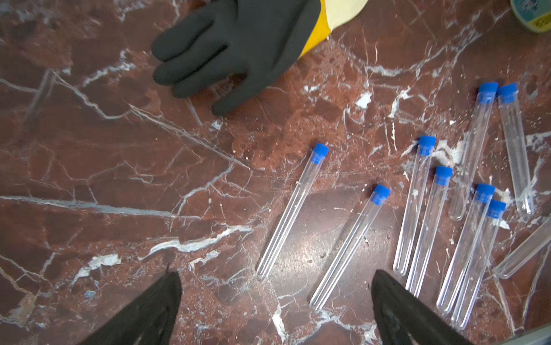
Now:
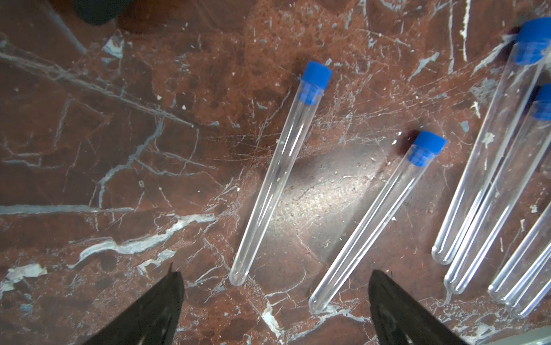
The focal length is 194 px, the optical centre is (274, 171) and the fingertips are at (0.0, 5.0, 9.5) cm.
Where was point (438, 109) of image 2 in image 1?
[386, 173]
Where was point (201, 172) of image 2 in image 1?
[248, 197]
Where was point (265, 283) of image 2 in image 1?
[279, 285]
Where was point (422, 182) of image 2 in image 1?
[381, 216]
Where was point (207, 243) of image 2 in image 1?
[243, 248]
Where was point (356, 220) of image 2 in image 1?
[342, 239]
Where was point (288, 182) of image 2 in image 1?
[301, 208]
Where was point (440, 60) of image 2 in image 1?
[383, 149]
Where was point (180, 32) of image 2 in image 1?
[253, 121]
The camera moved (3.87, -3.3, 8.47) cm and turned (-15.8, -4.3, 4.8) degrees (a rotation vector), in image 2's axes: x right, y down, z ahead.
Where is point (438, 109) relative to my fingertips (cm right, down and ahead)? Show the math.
Same point in image 1: (386, 173)
Lens distortion: small
Without the rotation = (386, 173) rotated by (15.8, 4.3, -4.8) degrees = (409, 106)
Disparity in x = 409 - 438 = -29 px
Pixels from centre = 409 - 274 = 135 px
Depth = (focal length * move right - pixels from centre * move ahead) / disparity = (194 * 3.87 - 135 * 8.47) / (-29) = (750.78 - 1143.45) / (-29) = -392.67 / (-29) = 13.5 cm
Right of the camera: about 11.5 cm
Down from the camera: about -4.1 cm
From the fingertips = (right, down, depth) - fingertips = (11.5, -4.1, 13.5) - (0.0, 5.0, 9.5) = (11.5, -9.1, 4.0) cm
Would the fingertips close on that exact spot? no
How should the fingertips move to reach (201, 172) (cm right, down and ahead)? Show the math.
Same point in image 1: (248, 197)
Lens distortion: small
Without the rotation = (248, 197) rotated by (15.8, 4.3, -4.8) degrees = (263, 145)
Disparity in x = 263 - 201 = 62 px
Pixels from centre = 263 - 274 = -11 px
Depth = (focal length * move right - pixels from centre * move ahead) / disparity = (194 * 3.87 - (-11) * 8.47) / 62 = (750.78 - (-93.17)) / 62 = 843.95 / 62 = 13.6 cm
Right of the camera = (x - centre x) * depth / focal length = (201 - 274) * 13.6 / 194 = -5.1 cm
Down from the camera = (y - centre y) * depth / focal length = (172 - 171) * 13.6 / 194 = 0.1 cm
From the fingertips = (right, down, depth) - fingertips = (-5.1, 0.1, 13.6) - (0.0, 5.0, 9.5) = (-5.1, -4.9, 4.1) cm
Would the fingertips close on that exact spot? no
